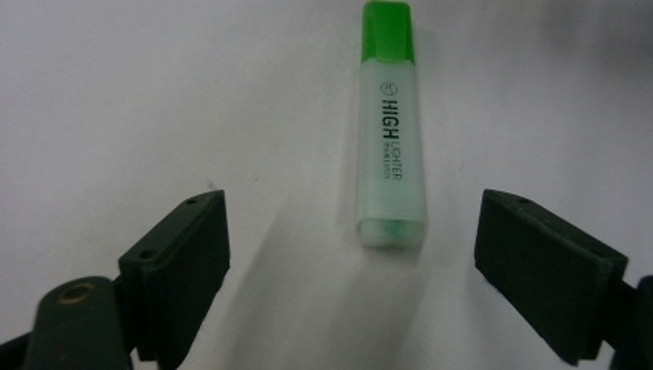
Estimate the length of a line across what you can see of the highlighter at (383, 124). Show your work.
True size: about 2.4 cm
Edges: (359, 124), (419, 124)
Size in the image = 419 - 359 = 60 px
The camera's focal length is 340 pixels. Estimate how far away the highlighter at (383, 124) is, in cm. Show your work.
Distance = focal length * true size / size in the image = 340 * 2.4 / 60 = 13.6 cm
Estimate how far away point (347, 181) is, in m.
0.139
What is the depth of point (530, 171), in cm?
14.3
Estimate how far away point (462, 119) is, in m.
0.154
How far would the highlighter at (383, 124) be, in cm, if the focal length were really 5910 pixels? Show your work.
Distance = focal length * true size / size in the image = 5910 * 2.4 / 60 = 236.4 cm
